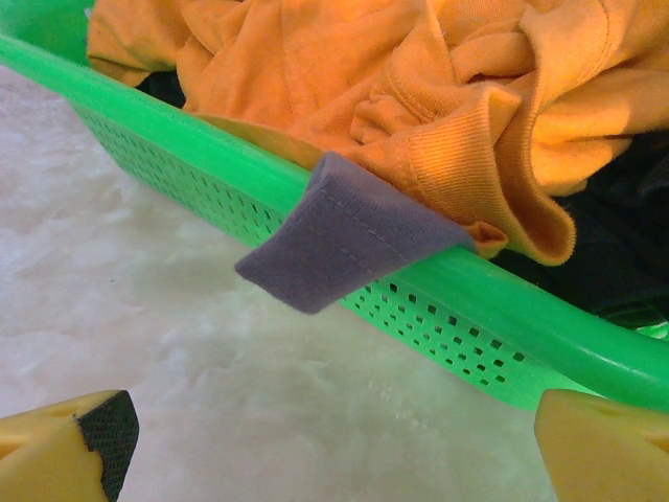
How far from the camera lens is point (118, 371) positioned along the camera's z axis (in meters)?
0.18

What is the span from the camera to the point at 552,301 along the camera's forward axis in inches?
3.57

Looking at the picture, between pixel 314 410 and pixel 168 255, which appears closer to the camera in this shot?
pixel 314 410

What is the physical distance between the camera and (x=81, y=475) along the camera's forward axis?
0.07 meters

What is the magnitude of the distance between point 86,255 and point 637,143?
25.3 cm

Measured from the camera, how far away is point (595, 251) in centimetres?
12.2

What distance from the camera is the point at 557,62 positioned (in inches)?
4.33

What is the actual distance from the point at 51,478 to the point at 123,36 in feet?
0.69

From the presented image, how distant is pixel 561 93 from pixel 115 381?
0.647 ft

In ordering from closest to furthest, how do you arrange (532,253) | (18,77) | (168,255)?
(532,253), (168,255), (18,77)

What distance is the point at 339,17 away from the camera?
0.563 ft

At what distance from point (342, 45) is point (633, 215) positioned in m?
0.12

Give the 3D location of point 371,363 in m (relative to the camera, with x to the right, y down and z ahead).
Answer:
(0.016, 0.048, 0.182)

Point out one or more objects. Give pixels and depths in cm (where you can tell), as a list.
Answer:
- green mesh basket (523, 335)
- crumpled mustard-orange t-shirt (418, 94): 12.8 cm

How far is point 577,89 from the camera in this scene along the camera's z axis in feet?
0.41

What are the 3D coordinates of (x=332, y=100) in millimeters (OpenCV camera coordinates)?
(-1, -61, 162)

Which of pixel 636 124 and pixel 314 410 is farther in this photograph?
pixel 314 410

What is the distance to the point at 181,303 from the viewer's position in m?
0.20
